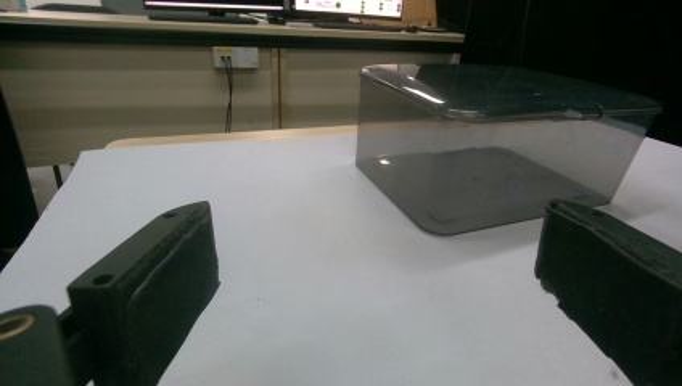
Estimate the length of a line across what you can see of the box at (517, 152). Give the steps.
Physical size ≈ 24.9 cm
Endpoints: (358, 146), (632, 157)
Size in pixels = √((632 − 358)² + (157 − 146)²) = 274 px
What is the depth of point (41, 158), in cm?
127.3
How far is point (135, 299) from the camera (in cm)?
6.0
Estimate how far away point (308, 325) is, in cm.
18.9
